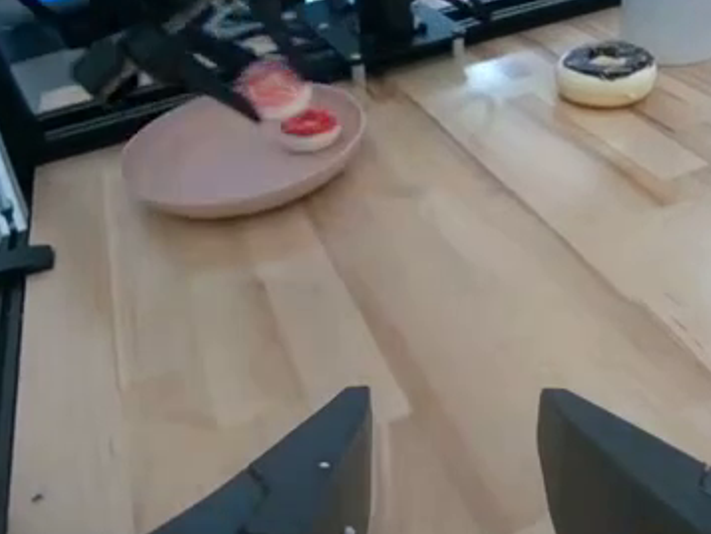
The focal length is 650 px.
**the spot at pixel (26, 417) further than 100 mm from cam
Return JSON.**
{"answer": true}

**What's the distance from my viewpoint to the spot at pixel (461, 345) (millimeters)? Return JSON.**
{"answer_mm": 346}

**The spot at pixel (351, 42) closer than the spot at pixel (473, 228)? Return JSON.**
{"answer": false}

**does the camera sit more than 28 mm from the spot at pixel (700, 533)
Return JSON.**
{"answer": true}

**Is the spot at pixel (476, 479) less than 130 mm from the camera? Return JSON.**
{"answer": false}

